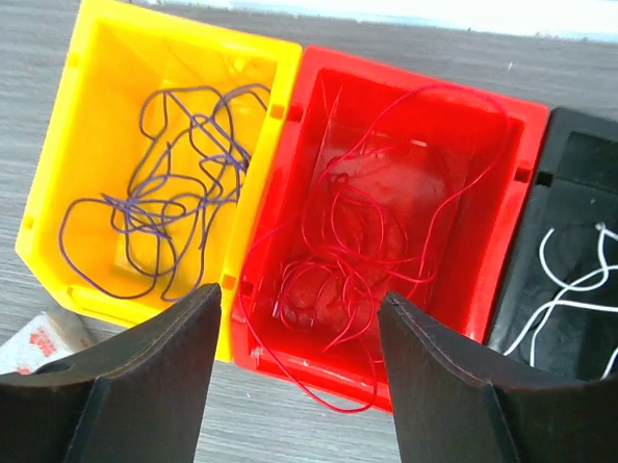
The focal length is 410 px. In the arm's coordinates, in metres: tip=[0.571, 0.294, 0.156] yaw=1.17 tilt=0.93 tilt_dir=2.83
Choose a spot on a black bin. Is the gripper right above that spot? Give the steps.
Black bin: pixel (595, 156)
Spot straight below the gripper: (322, 285)
Offset right in the image: about 0.144 m
Offset up in the image: about 0.070 m
Image right, in the arm's axes = (cos(yaw), sin(yaw)) = (cos(1.17), sin(1.17)) = (0.390, 0.921)
Image up, in the arm's axes = (-sin(yaw), cos(yaw)) = (-0.921, 0.390)
Move = offset right * image right + offset up * image up = 0.144 * (0.390, 0.921) + 0.070 * (-0.921, 0.390) = (-0.008, 0.160) m
New position = tip + move = (0.571, 0.294) + (-0.008, 0.160) = (0.563, 0.454) m
Length of the move = sqrt((-0.008)^2 + 0.160^2) = 0.160 m
Lined up (within 0.02 m)? 0.160 >= 0.02, so no
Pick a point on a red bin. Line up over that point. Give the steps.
Red bin: pixel (512, 135)
Spot straight below the gripper: (322, 285)
Offset right in the image: about 0.098 m
Offset up in the image: about 0.077 m
Image right, in the arm's axes = (cos(yaw), sin(yaw)) = (cos(1.17), sin(1.17)) = (0.390, 0.921)
Image up, in the arm's axes = (-sin(yaw), cos(yaw)) = (-0.921, 0.390)
Move = offset right * image right + offset up * image up = 0.098 * (0.390, 0.921) + 0.077 * (-0.921, 0.390) = (-0.033, 0.120) m
New position = tip + move = (0.571, 0.294) + (-0.033, 0.120) = (0.538, 0.414) m
Length of the move = sqrt((-0.033)^2 + 0.120^2) = 0.124 m
Lined up before the move (within 0.02 m)? 0.124 >= 0.02, so no
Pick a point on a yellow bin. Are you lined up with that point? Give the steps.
Yellow bin: pixel (105, 62)
Spot straight below the gripper: (322, 285)
Offset right in the image: about -0.114 m
Offset up in the image: about 0.121 m
Image right, in the arm's axes = (cos(yaw), sin(yaw)) = (cos(1.17), sin(1.17)) = (0.390, 0.921)
Image up, in the arm's axes = (-sin(yaw), cos(yaw)) = (-0.921, 0.390)
Move = offset right * image right + offset up * image up = -0.114 * (0.390, 0.921) + 0.121 * (-0.921, 0.390) = (-0.156, -0.058) m
New position = tip + move = (0.571, 0.294) + (-0.156, -0.058) = (0.415, 0.236) m
Length of the move = sqrt((-0.156)^2 + (-0.058)^2) = 0.166 m
Lined up (within 0.02 m)? 0.166 >= 0.02, so no
